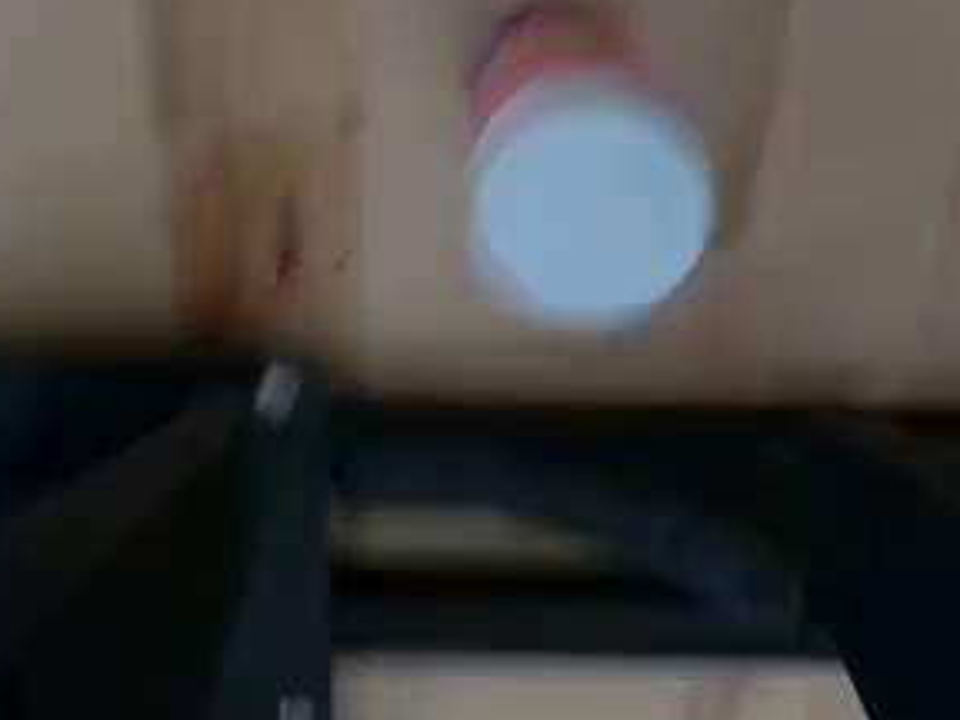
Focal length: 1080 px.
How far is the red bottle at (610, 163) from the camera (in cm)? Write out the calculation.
Real span ≈ 3.9 cm
Edge pixels: (471, 163), (708, 163)
Span in pixels = 708 - 471 = 237 px
Distance from the camera = focal length × real span / span in pixels = 1080 × 3.9 / 237 = 17.8 cm
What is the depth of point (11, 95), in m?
0.245
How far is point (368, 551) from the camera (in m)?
0.294
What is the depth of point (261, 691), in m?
0.289
